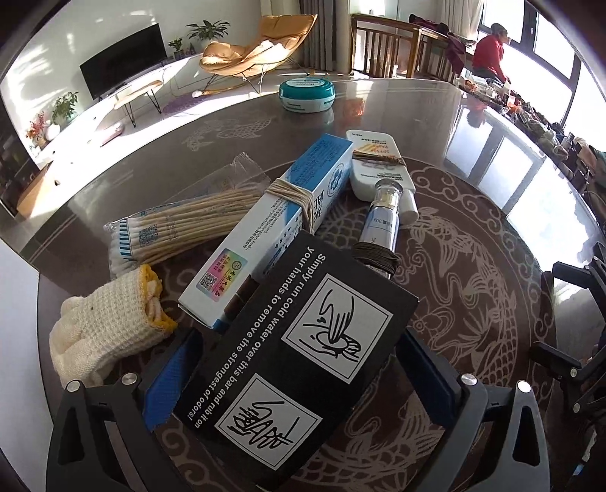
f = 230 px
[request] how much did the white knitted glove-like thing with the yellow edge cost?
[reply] i can't tell its price from a photo.
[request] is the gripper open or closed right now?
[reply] open, with its jaws spread apart
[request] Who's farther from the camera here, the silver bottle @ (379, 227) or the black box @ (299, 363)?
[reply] The silver bottle
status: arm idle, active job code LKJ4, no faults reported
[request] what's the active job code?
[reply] the active job code is LKJ4.
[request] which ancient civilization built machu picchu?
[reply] the inca
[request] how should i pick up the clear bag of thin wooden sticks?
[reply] pinch it gently around the middle and keep it level so the sticks don't bend or slide out.
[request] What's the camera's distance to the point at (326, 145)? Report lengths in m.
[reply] 0.147 metres
